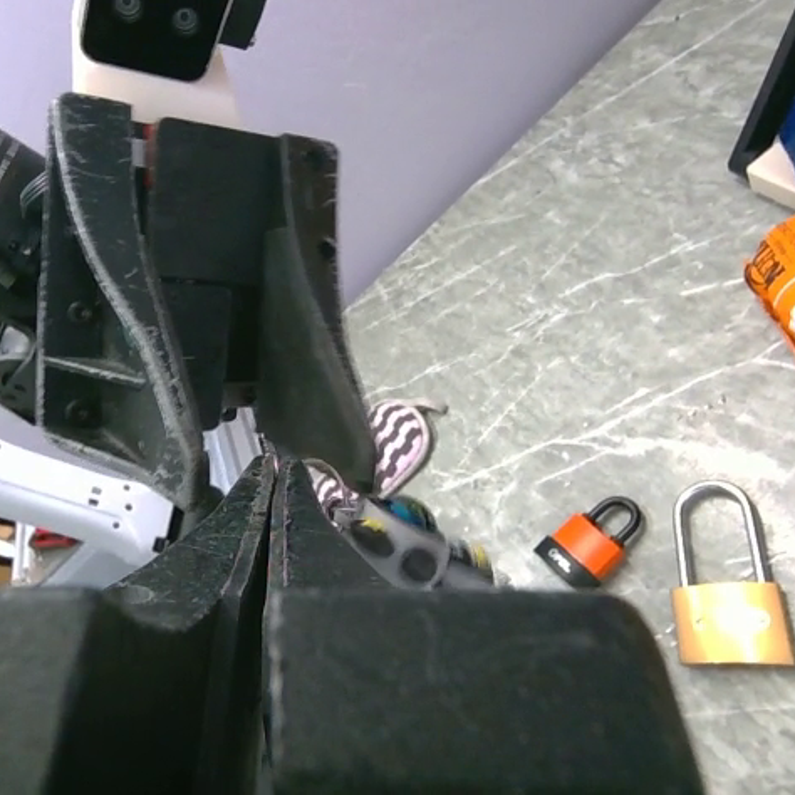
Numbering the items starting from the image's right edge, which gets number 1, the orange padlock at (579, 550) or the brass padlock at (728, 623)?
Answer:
The brass padlock.
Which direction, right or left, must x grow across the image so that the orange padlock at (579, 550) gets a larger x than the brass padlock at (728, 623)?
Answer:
Left.
